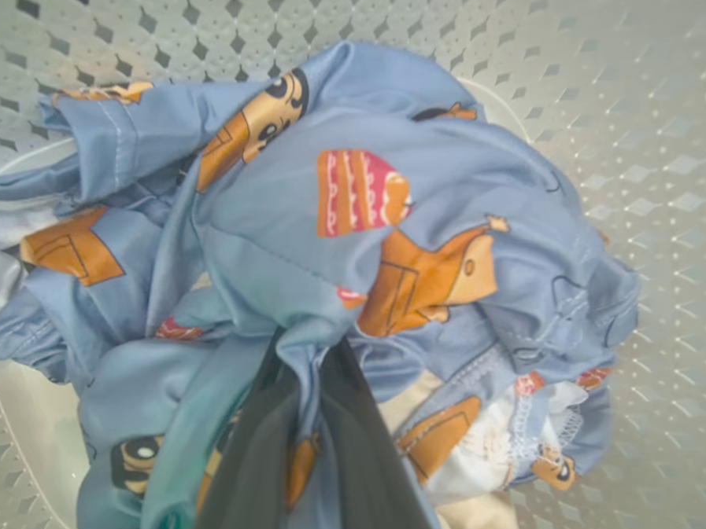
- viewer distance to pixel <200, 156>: 0.116 m
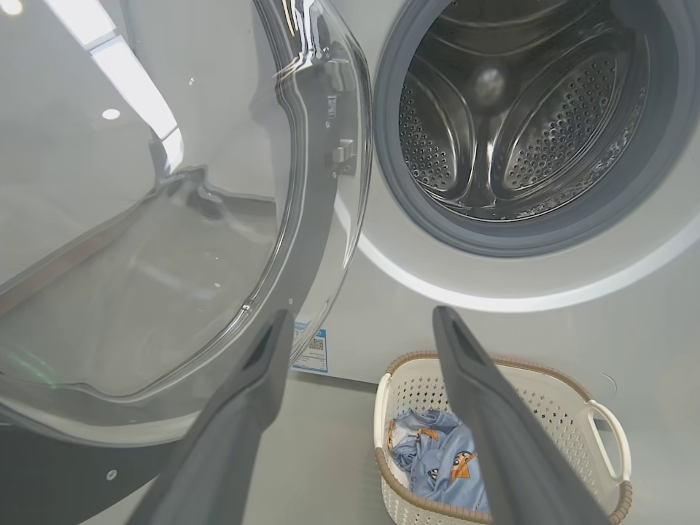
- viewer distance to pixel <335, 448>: 0.498 m
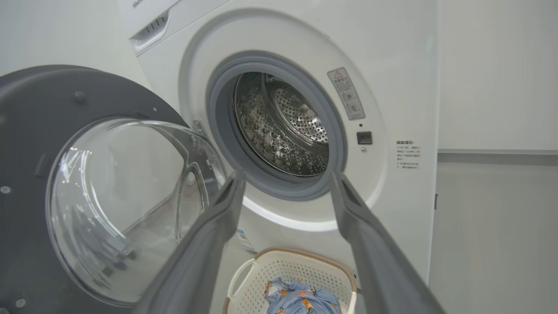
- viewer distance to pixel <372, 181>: 0.345 m
